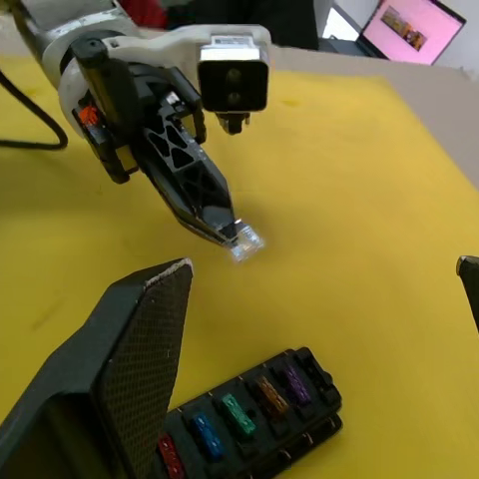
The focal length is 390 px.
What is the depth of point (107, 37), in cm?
20.4
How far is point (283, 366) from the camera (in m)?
0.20
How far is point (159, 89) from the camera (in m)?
0.19
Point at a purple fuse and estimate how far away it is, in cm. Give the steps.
Position in the image: (296, 388)
Opposite edges: (285, 368), (305, 404)
Apparent span = sqrt((305 - 285)^2 + (404 - 368)^2) = 41 px
Real span ≈ 2.0 cm
Distance = focal length * real span / apparent span = 390 * 2.0 / 41 = 19.0 cm
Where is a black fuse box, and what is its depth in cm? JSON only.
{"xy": [256, 423], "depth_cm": 18.5}
